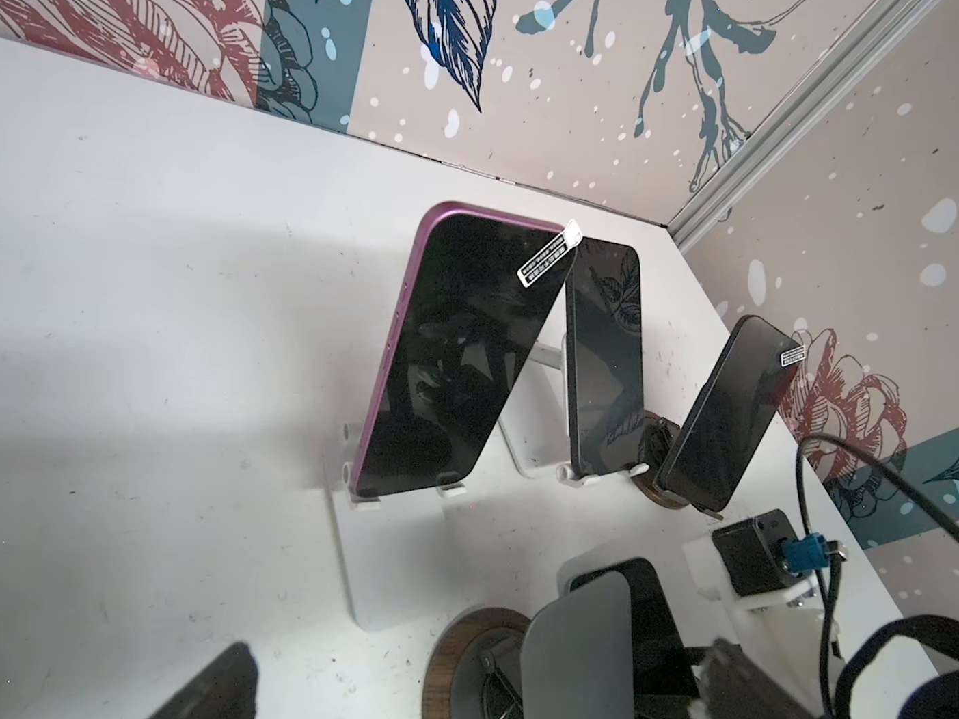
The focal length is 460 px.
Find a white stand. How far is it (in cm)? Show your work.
Pixel: (399, 554)
Edge pixels: (337, 532), (443, 511)
Apparent span = sqrt((443 - 337)^2 + (532 - 511)^2) = 108 px
Physical span: about 6.5 cm
Distance = focal length * physical span / apparent span = 460 * 6.5 / 108 = 27.7 cm
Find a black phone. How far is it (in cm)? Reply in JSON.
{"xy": [736, 403], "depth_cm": 37.1}
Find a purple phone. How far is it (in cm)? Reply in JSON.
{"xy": [467, 318], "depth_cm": 18.9}
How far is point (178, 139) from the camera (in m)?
0.349
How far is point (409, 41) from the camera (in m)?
0.446
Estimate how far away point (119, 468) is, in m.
0.228
